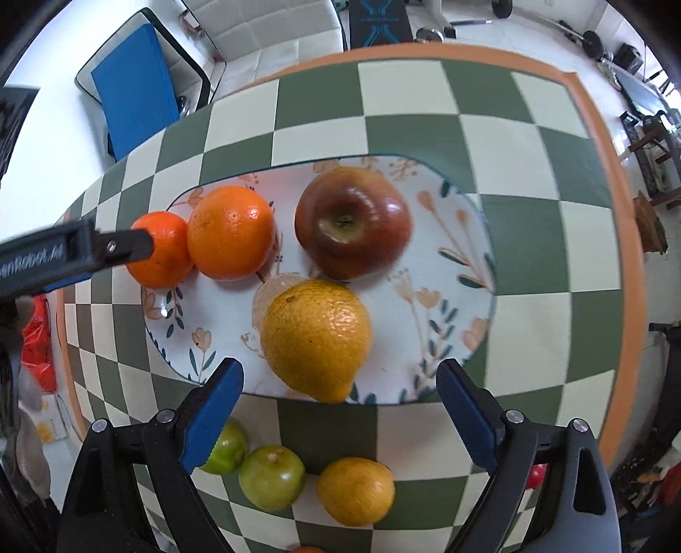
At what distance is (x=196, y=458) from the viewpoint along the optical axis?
0.202 ft

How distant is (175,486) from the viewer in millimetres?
41

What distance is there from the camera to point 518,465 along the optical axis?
0.149 ft

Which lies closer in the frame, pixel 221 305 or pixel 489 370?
pixel 489 370

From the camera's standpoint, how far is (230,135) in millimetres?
212

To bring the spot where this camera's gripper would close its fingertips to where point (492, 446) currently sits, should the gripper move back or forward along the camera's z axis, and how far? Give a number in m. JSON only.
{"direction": "back", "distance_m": 0.070}

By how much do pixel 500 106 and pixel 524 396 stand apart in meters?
0.252

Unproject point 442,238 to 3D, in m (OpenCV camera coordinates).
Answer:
(0.068, -0.033, 0.161)

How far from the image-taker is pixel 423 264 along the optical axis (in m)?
0.168

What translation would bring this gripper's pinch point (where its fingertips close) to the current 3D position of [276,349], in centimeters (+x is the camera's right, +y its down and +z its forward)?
(-3.3, -0.6, -0.1)

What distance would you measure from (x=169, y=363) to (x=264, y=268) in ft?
0.393

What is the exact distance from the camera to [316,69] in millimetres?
196

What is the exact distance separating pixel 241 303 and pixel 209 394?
11.9 cm

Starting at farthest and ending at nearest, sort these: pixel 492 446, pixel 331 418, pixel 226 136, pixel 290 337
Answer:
pixel 226 136, pixel 331 418, pixel 290 337, pixel 492 446

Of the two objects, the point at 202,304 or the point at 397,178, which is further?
the point at 202,304

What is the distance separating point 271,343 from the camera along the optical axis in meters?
0.131

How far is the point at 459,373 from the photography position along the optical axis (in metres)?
0.094

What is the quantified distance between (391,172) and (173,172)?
23.2cm

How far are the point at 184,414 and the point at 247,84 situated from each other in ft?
2.785

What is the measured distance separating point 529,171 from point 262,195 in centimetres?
21.8

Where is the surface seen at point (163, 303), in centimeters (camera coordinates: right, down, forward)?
(-16.1, 1.3, 20.3)

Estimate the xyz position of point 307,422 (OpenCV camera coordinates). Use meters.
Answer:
(-0.025, 0.108, 0.192)

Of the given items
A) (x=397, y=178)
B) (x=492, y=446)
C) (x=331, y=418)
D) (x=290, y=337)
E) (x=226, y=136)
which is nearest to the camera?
(x=492, y=446)

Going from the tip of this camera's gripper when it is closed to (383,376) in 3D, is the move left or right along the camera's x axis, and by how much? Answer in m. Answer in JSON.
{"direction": "right", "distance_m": 0.028}

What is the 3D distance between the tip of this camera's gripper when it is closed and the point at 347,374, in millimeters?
8

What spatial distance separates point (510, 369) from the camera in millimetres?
161

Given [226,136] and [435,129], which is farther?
[226,136]
